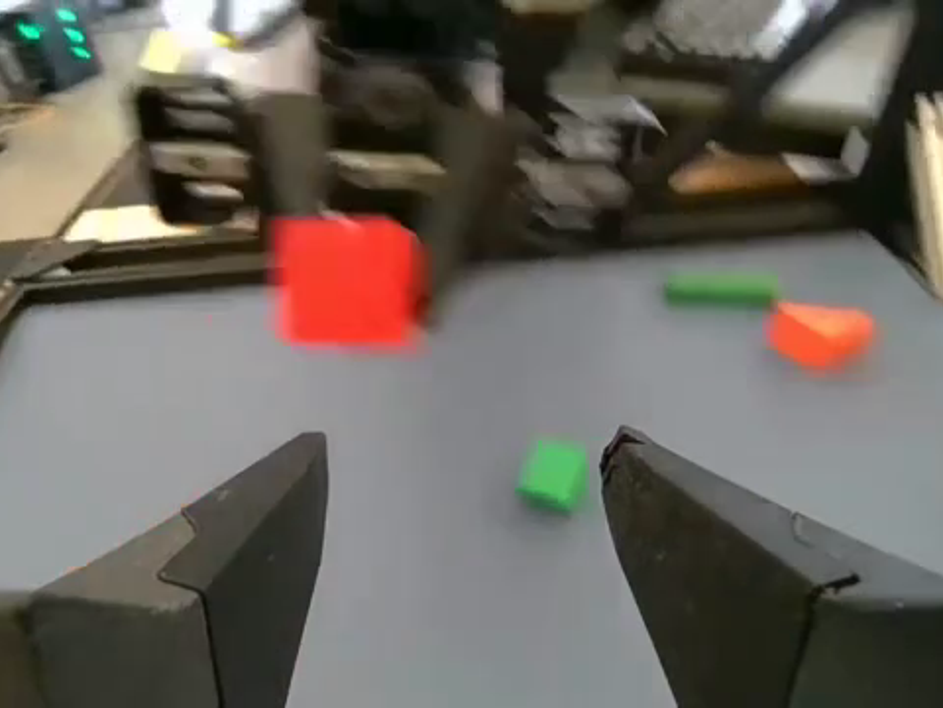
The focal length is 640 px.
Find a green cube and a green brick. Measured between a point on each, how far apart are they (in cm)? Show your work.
Green cube: at (554, 471), depth ≈ 34.9 cm
Green brick: at (696, 288), depth ≈ 47.2 cm
Difference in the image plane ≈ 17.7 cm
Depth difference = 47.2 - 34.9 = 12.3 cm
Total distance = sqrt(difference in the image plane^2 + depth difference^2) = sqrt(17.7^2 + 12.3^2) = 21.6 cm
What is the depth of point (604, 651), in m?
0.293
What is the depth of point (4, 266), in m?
2.610
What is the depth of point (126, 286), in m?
0.567
